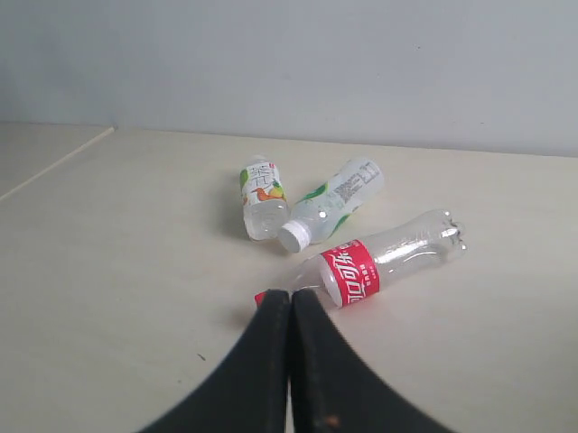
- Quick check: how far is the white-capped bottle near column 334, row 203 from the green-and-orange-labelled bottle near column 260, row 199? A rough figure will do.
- 10 cm
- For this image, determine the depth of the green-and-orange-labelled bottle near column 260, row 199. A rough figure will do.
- 58 cm
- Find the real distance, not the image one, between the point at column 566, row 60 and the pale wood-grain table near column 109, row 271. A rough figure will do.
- 68 cm
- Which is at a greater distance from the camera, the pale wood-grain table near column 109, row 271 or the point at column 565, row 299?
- the pale wood-grain table near column 109, row 271
